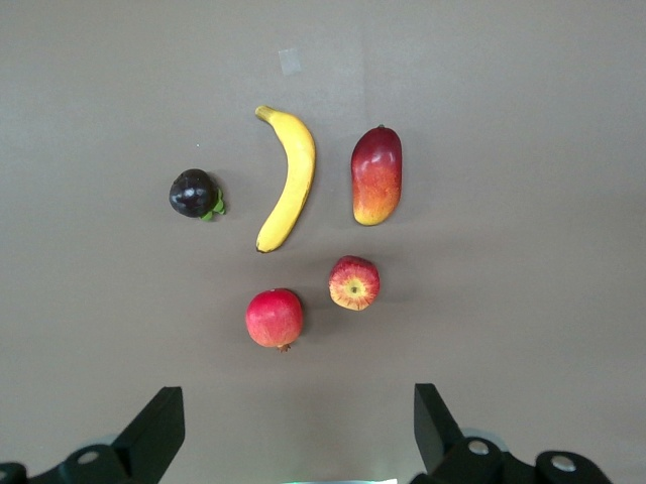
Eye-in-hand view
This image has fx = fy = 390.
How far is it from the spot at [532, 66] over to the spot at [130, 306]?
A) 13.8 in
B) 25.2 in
B) 25.2 in
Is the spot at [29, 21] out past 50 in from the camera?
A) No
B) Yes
A) No
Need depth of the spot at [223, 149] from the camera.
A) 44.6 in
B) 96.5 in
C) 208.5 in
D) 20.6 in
D) 20.6 in
